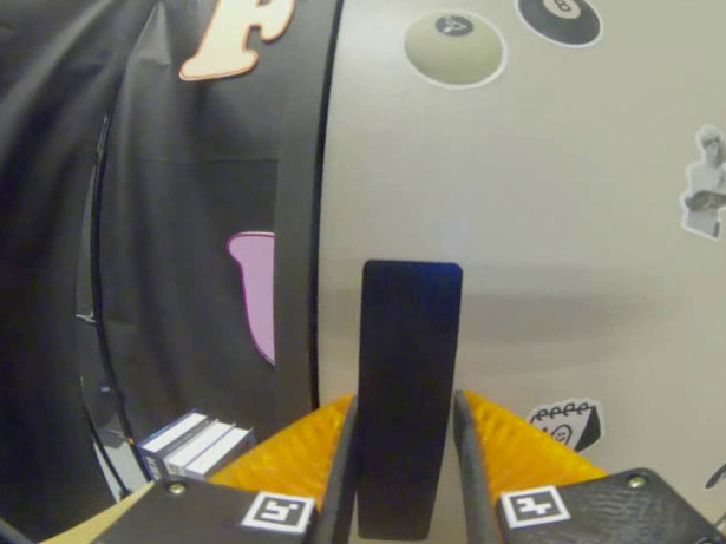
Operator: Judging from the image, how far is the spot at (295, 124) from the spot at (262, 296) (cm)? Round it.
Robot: About 52cm, straight-line.
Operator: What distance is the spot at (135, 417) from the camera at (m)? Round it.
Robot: Around 0.70m.
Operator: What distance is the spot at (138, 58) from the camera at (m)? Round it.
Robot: Close to 0.63m.
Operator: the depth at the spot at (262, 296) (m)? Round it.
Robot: About 0.63m.
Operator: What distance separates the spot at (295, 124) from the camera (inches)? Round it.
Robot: Around 6in.
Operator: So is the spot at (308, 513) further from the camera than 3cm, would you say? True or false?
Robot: True
